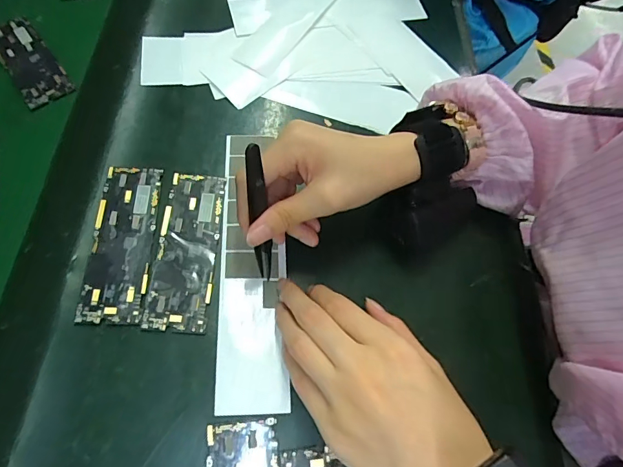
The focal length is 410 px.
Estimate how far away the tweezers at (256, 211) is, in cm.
27.5
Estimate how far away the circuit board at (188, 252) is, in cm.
31.3
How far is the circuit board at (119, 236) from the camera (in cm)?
31.2
